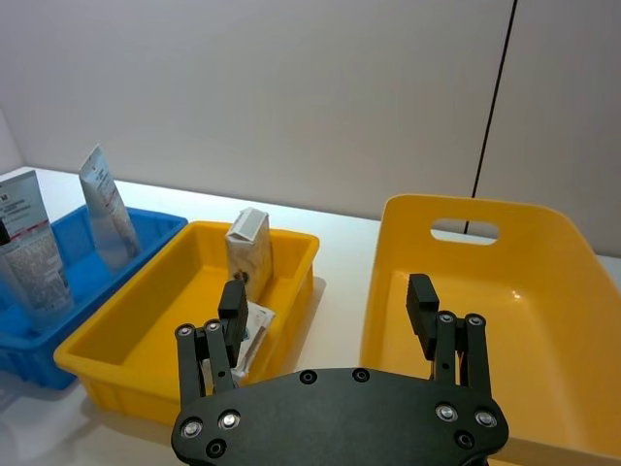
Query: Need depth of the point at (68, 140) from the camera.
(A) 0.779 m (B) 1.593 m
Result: (A)
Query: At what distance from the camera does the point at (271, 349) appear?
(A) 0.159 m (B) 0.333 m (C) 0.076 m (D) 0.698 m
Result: (B)
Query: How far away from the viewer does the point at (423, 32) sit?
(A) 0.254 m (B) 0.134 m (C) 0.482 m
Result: (C)
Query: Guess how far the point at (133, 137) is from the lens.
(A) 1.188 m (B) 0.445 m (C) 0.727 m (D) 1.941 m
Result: (C)
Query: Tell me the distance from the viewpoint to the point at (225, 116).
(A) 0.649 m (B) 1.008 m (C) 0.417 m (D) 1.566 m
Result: (A)
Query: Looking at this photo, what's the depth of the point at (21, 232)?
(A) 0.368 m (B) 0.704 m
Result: (A)
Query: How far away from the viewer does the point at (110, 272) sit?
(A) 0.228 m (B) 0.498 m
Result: (B)
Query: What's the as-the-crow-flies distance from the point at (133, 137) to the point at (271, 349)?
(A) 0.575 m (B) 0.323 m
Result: (A)
